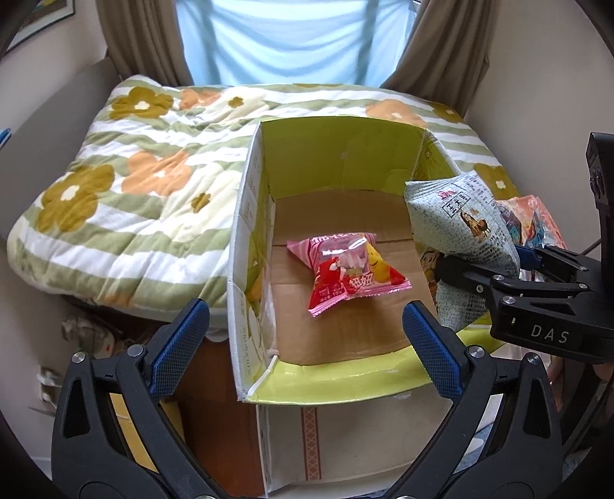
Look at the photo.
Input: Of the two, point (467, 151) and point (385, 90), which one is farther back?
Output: point (385, 90)
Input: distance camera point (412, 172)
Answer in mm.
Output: 368
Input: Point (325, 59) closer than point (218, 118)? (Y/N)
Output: N
